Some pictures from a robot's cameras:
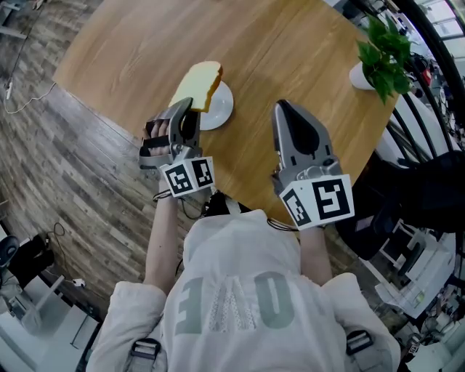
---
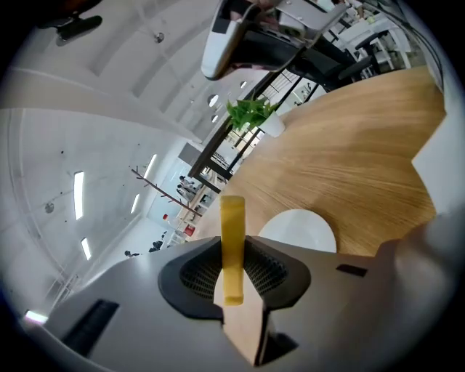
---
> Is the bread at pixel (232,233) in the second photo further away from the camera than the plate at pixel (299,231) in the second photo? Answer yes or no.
No.
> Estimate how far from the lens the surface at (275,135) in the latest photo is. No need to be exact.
The camera is 48 centimeters from the surface at (275,135) in the latest photo.
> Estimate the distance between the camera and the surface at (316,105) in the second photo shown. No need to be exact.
Its depth is about 33 centimeters.
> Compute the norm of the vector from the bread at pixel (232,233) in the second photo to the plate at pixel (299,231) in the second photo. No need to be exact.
roughly 15 centimeters
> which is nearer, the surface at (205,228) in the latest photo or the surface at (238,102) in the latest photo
Closer: the surface at (238,102) in the latest photo
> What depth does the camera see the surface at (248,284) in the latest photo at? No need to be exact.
Around 18 centimeters.
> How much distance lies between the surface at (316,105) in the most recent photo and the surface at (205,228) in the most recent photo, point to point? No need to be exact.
Around 80 centimeters.
